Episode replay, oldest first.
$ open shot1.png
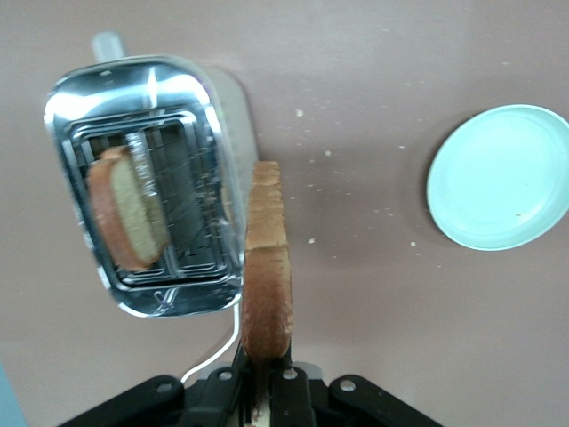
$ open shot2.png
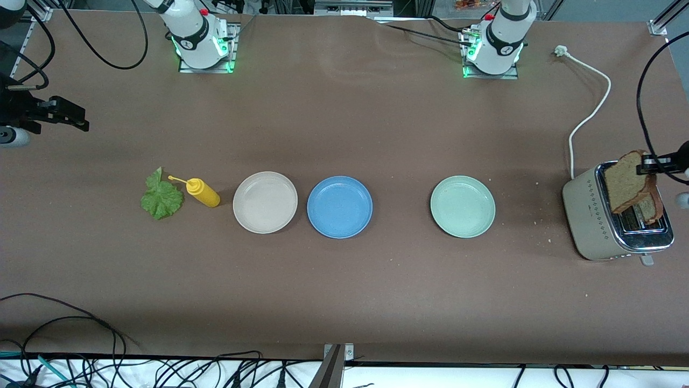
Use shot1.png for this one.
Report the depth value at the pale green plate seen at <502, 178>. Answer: 46.9 cm
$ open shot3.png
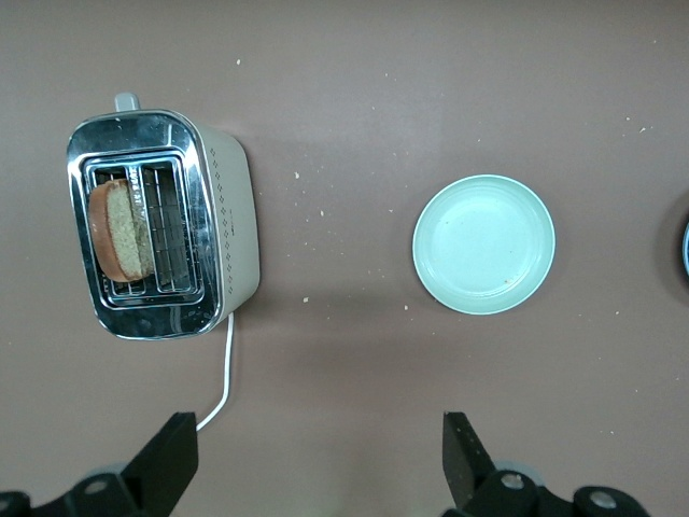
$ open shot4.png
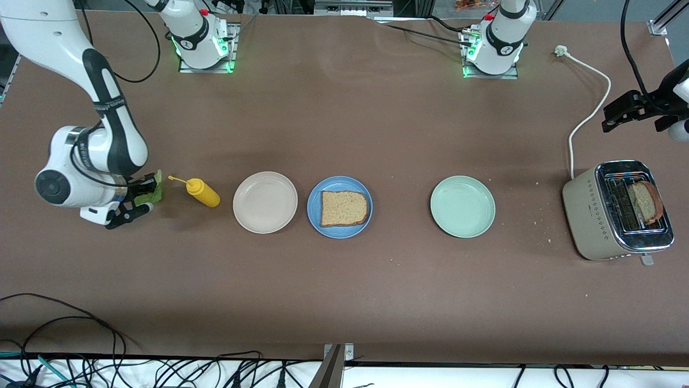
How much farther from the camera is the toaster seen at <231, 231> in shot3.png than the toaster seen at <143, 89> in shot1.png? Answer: 21.9 cm
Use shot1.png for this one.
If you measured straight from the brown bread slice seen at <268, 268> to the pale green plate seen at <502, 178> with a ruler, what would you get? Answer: 45.6 cm
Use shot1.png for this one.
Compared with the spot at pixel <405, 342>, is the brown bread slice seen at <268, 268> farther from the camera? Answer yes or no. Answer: no
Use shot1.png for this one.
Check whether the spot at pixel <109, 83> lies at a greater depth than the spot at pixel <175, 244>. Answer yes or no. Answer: no
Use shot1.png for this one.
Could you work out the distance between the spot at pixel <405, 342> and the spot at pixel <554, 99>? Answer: 41.3 cm
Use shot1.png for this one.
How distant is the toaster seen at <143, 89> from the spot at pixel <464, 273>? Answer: 50.0 cm
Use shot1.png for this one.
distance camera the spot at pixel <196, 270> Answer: 34.0 cm
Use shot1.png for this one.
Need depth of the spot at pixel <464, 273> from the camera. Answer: 52.7 cm
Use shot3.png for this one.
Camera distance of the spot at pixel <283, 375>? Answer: 65.7 cm
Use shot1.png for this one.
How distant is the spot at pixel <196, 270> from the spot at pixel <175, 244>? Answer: 3.3 cm
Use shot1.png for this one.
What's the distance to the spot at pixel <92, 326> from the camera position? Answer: 59.0 cm
